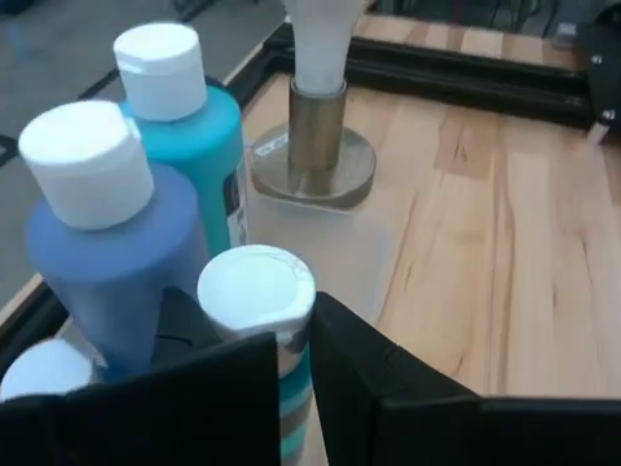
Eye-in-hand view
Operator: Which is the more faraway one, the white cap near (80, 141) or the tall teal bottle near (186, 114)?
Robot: the tall teal bottle
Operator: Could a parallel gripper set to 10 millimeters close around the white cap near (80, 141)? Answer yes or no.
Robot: no
